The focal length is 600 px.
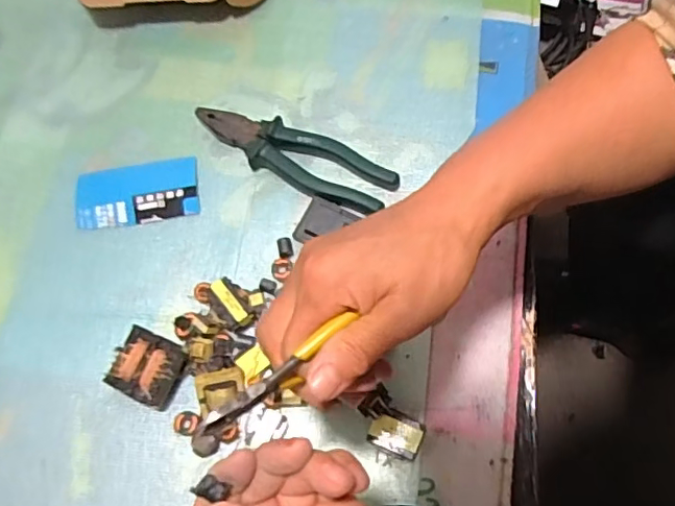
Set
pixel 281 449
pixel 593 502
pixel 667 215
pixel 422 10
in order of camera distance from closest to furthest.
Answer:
pixel 281 449
pixel 667 215
pixel 422 10
pixel 593 502

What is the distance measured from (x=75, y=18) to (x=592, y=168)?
0.54 metres

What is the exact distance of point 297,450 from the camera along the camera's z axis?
262 millimetres

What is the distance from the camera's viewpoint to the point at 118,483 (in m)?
0.48

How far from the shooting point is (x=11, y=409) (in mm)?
502

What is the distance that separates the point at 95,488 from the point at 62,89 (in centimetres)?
37.0

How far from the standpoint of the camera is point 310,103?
0.57 m

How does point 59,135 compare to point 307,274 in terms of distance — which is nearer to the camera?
point 307,274

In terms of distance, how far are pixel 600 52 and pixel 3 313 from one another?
505mm

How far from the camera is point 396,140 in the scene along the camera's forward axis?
1.813 feet

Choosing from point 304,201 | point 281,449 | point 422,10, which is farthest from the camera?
point 422,10

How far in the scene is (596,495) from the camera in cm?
69.4

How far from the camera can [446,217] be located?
11.20 inches

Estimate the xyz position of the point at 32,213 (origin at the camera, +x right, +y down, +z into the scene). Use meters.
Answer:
(-0.270, -0.036, 0.560)

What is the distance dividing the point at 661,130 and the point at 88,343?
17.96 inches

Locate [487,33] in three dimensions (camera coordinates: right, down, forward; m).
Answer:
(0.151, -0.220, 0.585)

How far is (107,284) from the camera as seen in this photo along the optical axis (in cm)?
53.2

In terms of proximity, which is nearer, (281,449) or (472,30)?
(281,449)

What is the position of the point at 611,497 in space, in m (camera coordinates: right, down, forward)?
(0.330, 0.294, 0.691)

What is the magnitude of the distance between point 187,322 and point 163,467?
112mm

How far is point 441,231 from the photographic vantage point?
278 millimetres

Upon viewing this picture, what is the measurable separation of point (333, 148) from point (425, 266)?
0.960 feet

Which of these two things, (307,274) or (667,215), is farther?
(667,215)
